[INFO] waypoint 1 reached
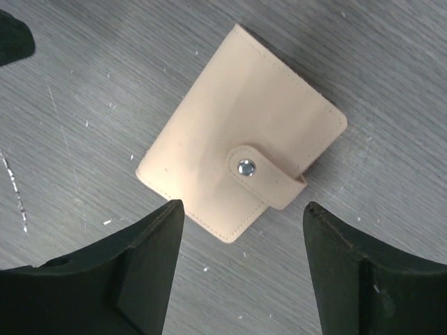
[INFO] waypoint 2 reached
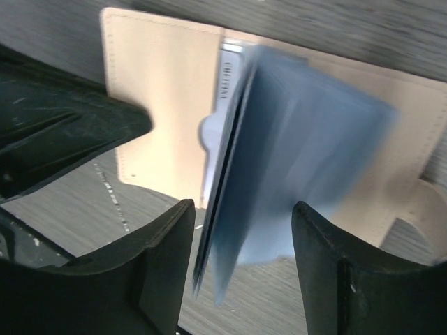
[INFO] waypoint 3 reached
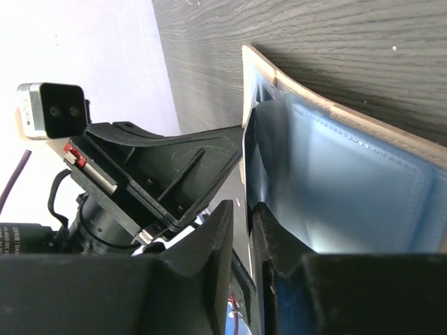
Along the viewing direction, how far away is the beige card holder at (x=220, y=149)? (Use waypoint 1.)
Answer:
16.8 cm
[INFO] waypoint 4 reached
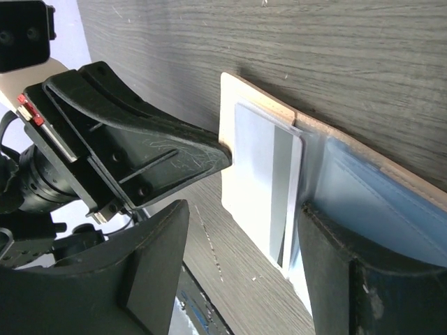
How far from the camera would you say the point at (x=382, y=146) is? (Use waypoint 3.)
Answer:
9.0 cm
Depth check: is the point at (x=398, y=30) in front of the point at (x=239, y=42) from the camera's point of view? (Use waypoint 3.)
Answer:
yes
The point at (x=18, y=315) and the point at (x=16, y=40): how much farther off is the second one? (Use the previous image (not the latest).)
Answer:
49.8 cm
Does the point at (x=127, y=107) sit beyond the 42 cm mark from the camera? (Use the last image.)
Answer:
no
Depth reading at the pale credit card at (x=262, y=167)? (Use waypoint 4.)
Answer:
16.6 cm
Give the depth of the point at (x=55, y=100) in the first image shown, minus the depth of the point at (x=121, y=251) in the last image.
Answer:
11.2 cm
